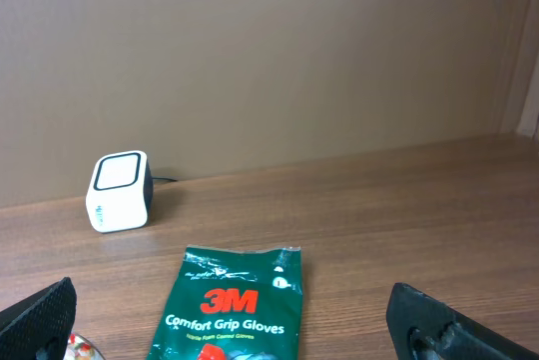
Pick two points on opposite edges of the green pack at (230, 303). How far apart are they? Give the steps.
True size ~ 13.5 cm
Endpoints: (167, 303), (301, 303)
Size in the image = 301 - 167 = 134 px
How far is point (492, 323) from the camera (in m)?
0.28
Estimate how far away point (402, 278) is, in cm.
33.4
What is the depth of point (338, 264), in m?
0.37
